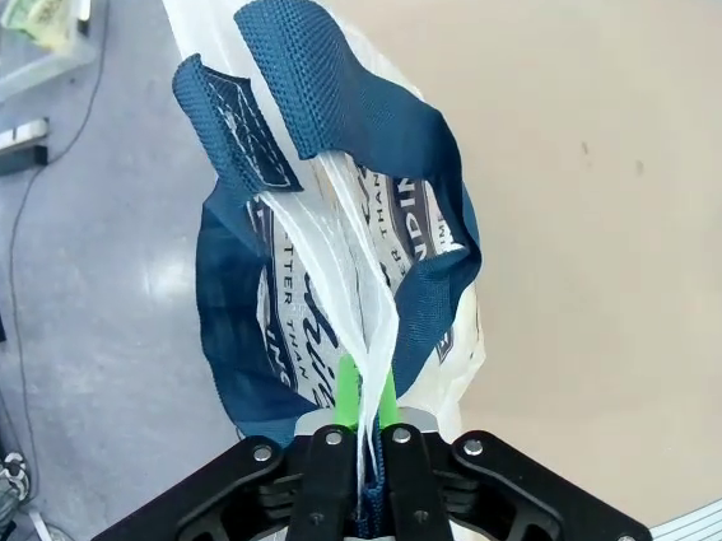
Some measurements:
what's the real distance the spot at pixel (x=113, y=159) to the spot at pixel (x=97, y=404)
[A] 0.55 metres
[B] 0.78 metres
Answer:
B
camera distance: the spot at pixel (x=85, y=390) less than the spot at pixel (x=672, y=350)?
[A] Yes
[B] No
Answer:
B
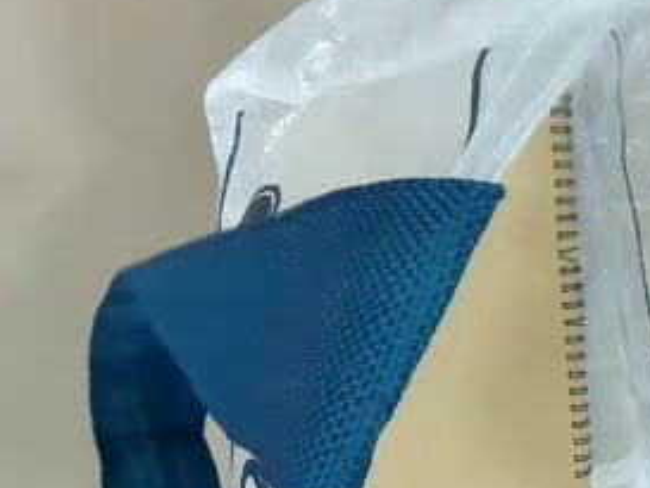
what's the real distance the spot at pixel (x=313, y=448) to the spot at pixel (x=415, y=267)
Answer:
0.03 metres
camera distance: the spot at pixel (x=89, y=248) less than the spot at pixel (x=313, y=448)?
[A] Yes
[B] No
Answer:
B
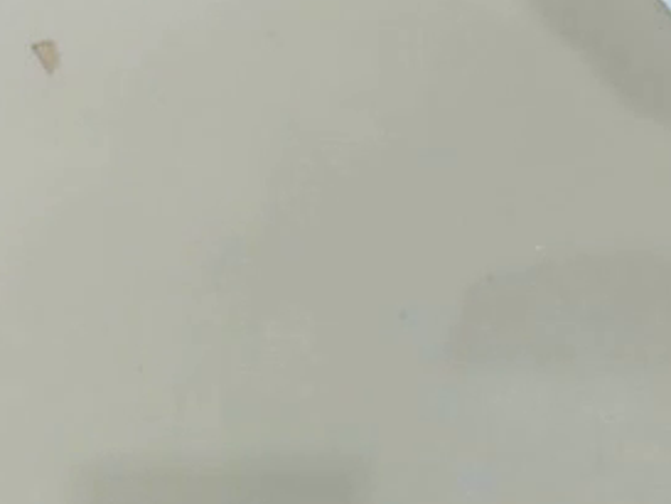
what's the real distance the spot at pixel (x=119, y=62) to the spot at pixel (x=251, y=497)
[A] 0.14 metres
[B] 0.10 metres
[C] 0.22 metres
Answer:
A
